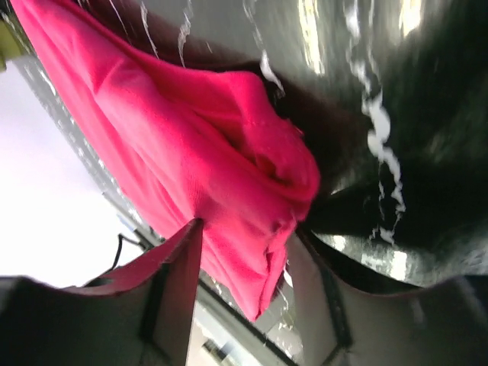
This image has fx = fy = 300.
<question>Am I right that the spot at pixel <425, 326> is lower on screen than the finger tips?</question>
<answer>Yes.</answer>
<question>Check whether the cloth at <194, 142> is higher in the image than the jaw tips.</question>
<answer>Yes.</answer>
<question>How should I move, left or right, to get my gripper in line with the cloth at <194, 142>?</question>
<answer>Left, I think.</answer>
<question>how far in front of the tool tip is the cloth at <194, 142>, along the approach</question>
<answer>0.2 in forward.</answer>
